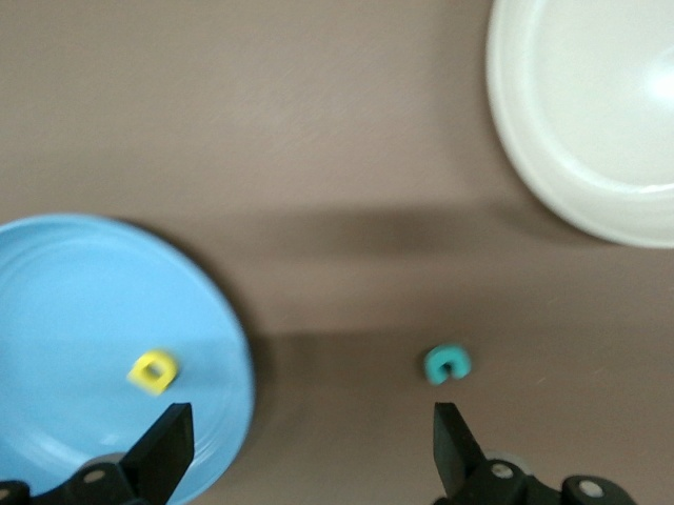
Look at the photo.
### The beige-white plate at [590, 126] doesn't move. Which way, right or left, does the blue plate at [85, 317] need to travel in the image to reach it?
right

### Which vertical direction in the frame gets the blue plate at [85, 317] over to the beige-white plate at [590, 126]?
up

